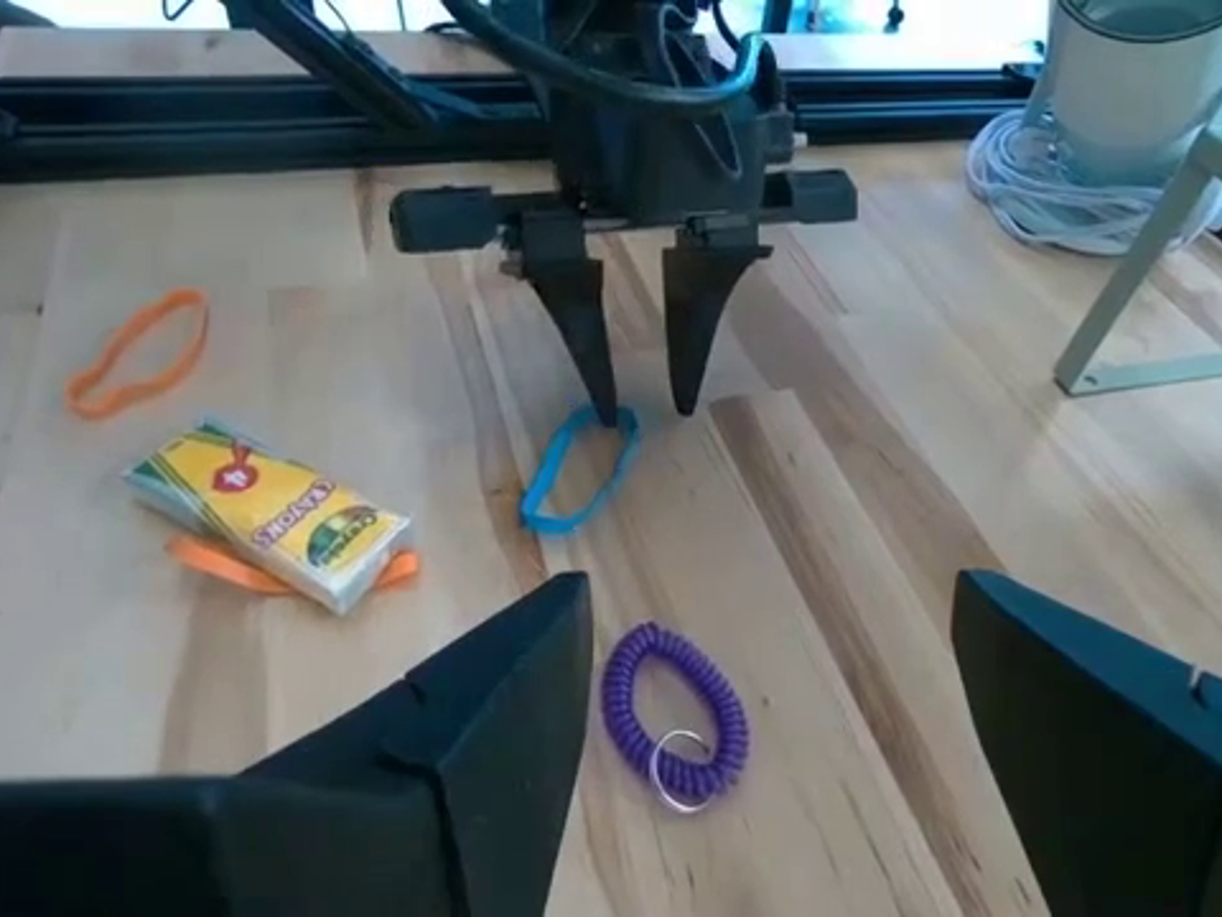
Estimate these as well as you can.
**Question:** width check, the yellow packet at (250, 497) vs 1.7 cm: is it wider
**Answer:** Yes.

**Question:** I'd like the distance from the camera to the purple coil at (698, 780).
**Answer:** About 25.2 cm from the camera.

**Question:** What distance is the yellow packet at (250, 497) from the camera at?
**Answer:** Approximately 28.3 cm.

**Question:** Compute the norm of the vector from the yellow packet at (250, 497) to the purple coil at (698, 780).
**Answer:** ~18.1 cm

